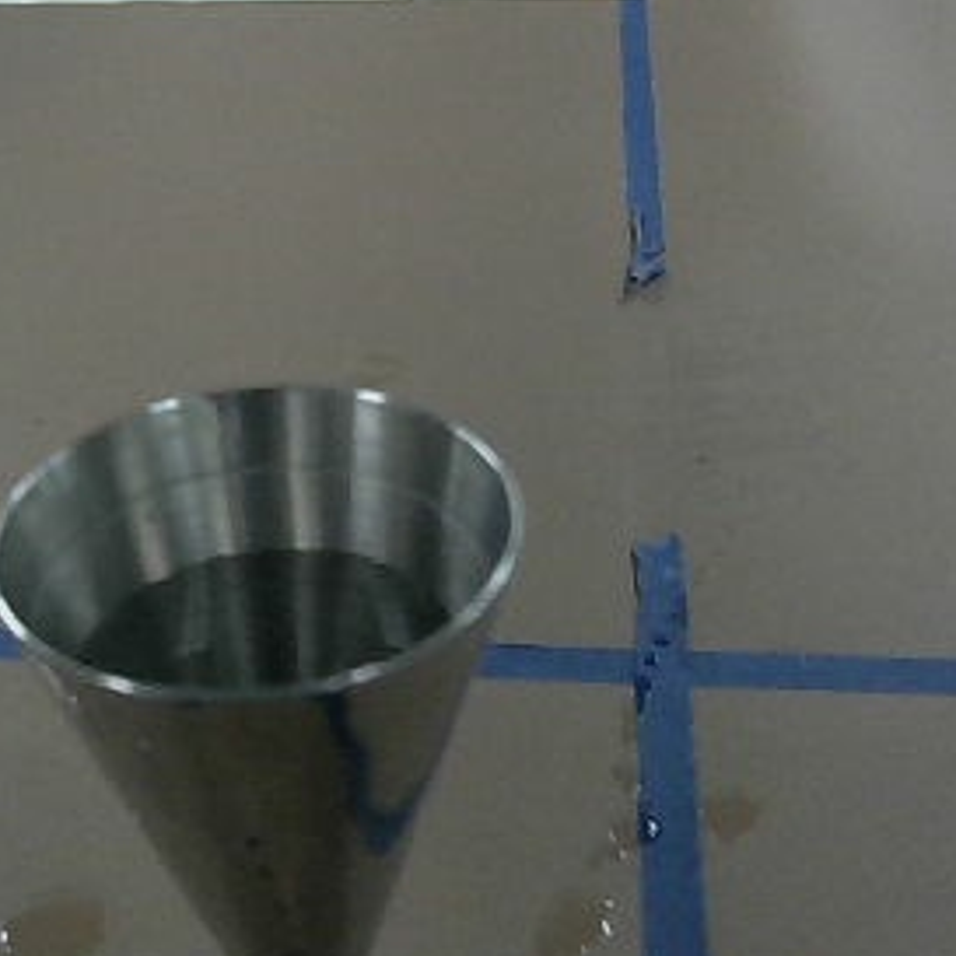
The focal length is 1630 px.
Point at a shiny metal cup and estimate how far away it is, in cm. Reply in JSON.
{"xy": [253, 579], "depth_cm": 16.7}
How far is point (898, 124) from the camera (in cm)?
51.0
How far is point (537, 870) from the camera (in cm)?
26.5
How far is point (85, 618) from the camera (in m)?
0.158
